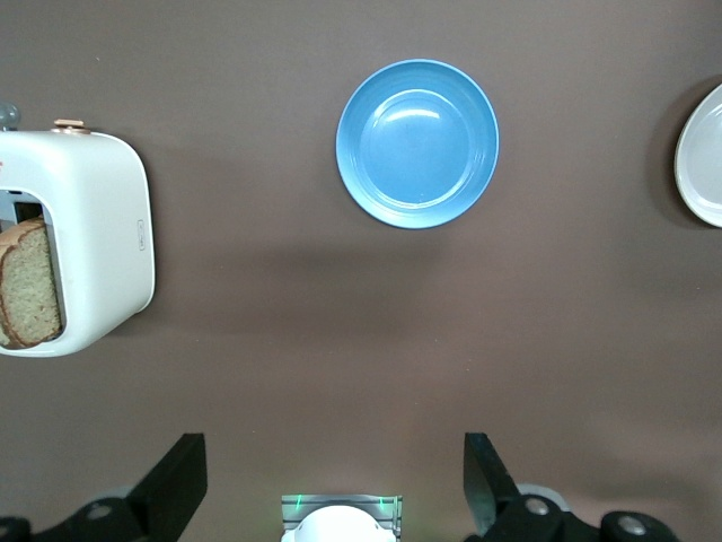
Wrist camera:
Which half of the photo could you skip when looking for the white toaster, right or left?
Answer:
right
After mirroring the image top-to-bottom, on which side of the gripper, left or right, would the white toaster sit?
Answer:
left
